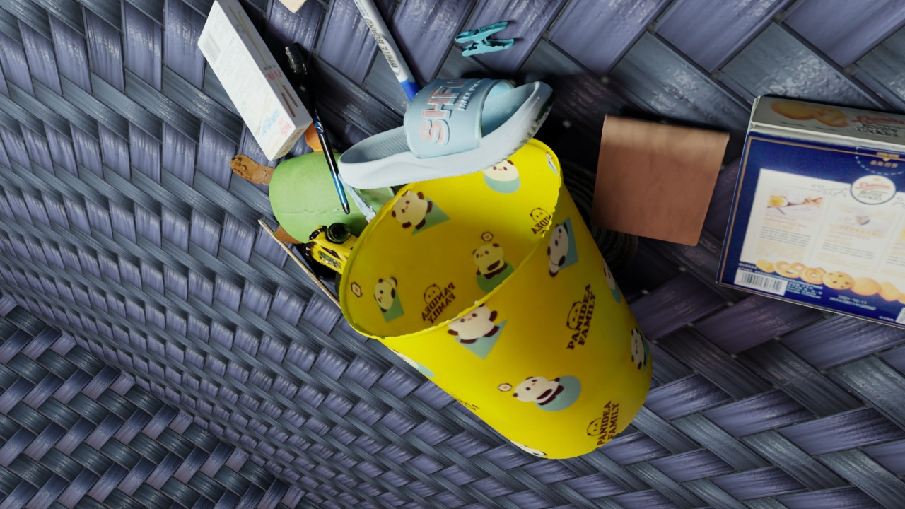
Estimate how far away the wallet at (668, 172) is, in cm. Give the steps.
Edges: (596, 168), (715, 186)
Physical span ≈ 10.5 cm
Span in the image = sqrt((715 - 596)^2 + (186 - 168)^2) = 120 px
Focal length ≈ 650 px
Distance = focal length * physical span / span in the image = 650 * 10.5 / 120 = 56.9 cm
